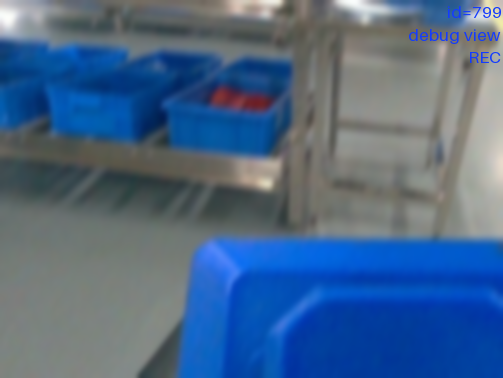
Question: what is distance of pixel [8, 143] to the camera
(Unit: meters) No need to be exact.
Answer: Pixel [8, 143] sits about 1.8 m away.

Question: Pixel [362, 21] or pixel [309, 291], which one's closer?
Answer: Pixel [309, 291] is nearer.

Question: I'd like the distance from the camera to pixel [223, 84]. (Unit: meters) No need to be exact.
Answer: The depth is 2.0 m.

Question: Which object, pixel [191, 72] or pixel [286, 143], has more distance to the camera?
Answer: Pixel [191, 72], by depth.

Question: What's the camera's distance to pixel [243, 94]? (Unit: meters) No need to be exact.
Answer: It's 1.9 m away.

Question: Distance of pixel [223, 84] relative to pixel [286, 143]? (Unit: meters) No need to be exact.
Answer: Roughly 0.5 m in a straight line.

